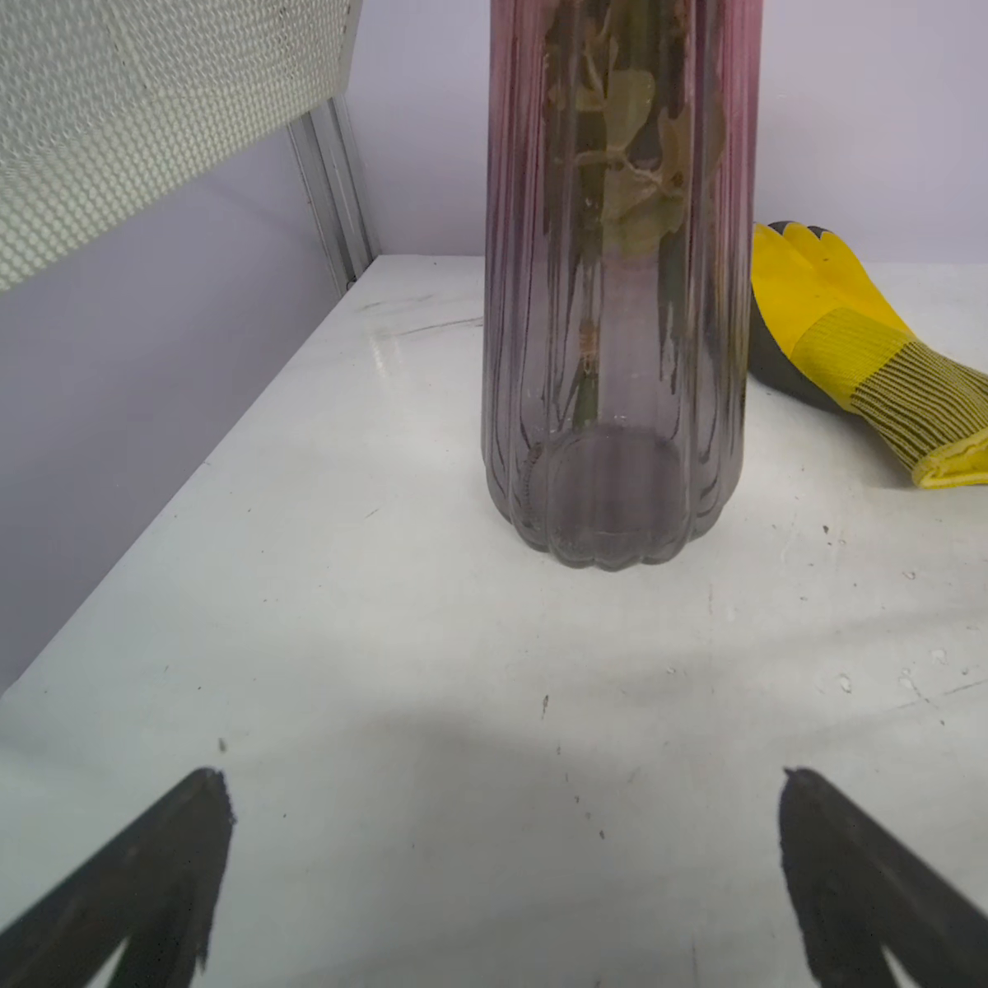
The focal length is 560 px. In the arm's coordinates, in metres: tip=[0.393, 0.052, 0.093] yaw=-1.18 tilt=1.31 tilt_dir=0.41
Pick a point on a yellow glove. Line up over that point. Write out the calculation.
Yellow glove: at (963, 426)
Spot straight below the gripper: (541, 924)
Offset right in the picture ≈ 0.168 m
Offset up in the picture ≈ 0.131 m
Picture right, in the arm's axes = (cos(yaw), sin(yaw)) = (cos(-1.18), sin(-1.18)) = (0.381, -0.925)
Picture up, in the arm's axes = (-sin(yaw), cos(yaw)) = (0.925, 0.381)
Move = offset right × picture right + offset up × picture up = 0.168 × (0.381, -0.925) + 0.131 × (0.925, 0.381) = (0.185, -0.105) m
Goal = tip + move = (0.393, 0.052) + (0.185, -0.105) = (0.578, -0.053) m
Length of the move = √(0.185² + (-0.105)²) = 0.213 m
Lined up before the move (within 0.02 m)? 0.213 ≥ 0.02, so no
